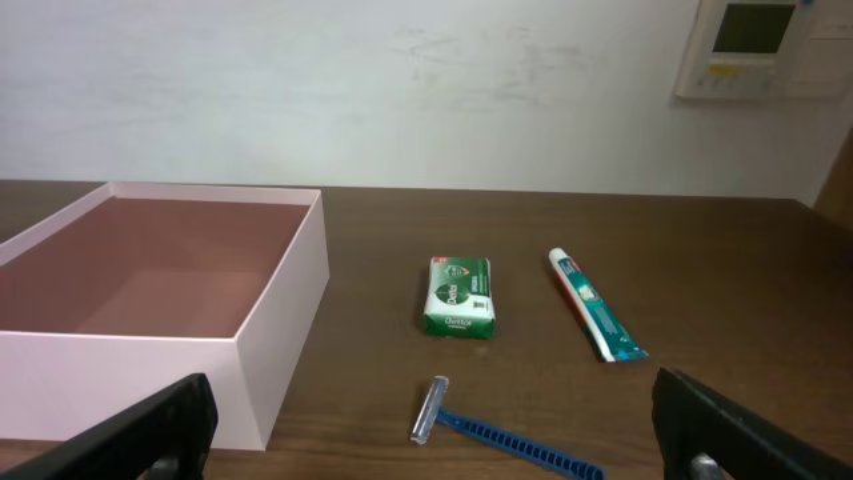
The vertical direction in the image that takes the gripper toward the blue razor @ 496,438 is down.
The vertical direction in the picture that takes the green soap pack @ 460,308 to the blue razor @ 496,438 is down.
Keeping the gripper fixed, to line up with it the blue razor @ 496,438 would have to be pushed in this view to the left.
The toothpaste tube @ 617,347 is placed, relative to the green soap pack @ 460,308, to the right in this shot.
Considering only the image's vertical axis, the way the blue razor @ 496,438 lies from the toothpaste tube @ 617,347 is down.
